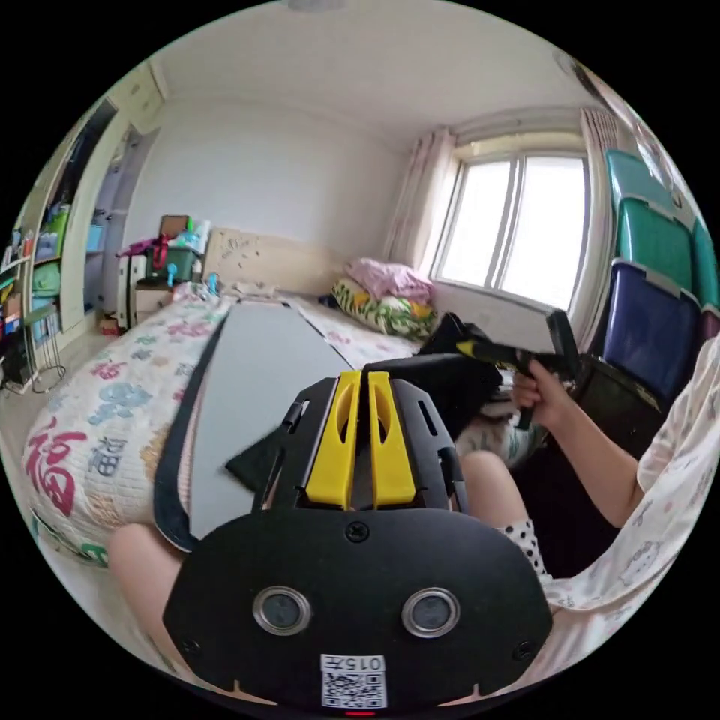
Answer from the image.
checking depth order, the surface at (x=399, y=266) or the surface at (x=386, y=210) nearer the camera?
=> surface at (x=399, y=266)
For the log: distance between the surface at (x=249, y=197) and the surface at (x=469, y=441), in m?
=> 3.12
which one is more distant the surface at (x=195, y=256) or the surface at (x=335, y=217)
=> surface at (x=335, y=217)
